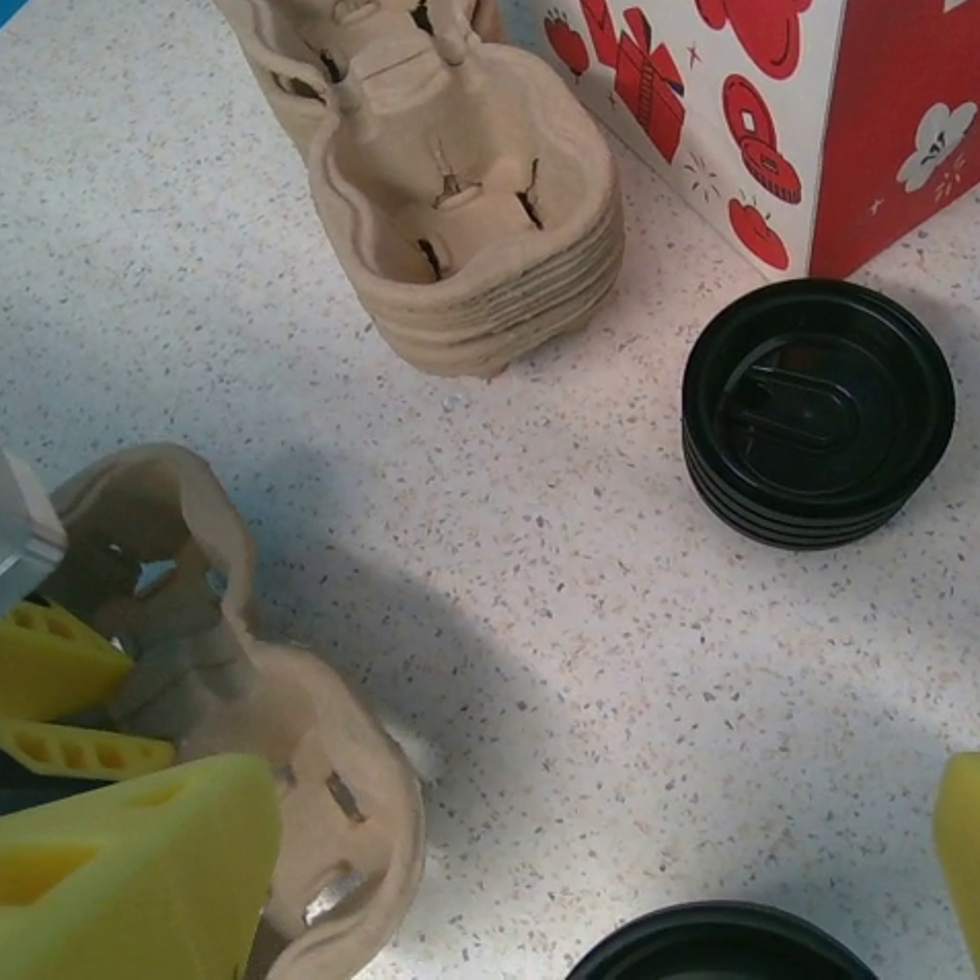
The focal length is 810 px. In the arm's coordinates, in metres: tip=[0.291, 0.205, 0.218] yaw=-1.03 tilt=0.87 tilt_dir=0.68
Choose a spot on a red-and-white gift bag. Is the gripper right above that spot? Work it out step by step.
Red-and-white gift bag: at (837, 95)
Going straight down, the gripper lands at: (702, 822)
Gap right in the image ≈ 0.060 m
Gap up in the image ≈ 0.201 m
Image right, in the arm's axes = (cos(yaw), sin(yaw)) = (cos(-1.03), sin(-1.03)) = (0.515, -0.857)
Image up, in the arm's axes = (-sin(yaw), cos(yaw)) = (0.857, 0.515)
Move = gap right × image right + gap up × image up = 0.060 × (0.515, -0.857) + 0.201 × (0.857, 0.515) = (0.203, 0.052) m
Target = tip + move = (0.291, 0.205) + (0.203, 0.052) = (0.494, 0.257) m
Distance to move = √(0.203² + 0.052²) = 0.210 m
Lined up (within 0.02 m)? 0.210 ≥ 0.02, so no
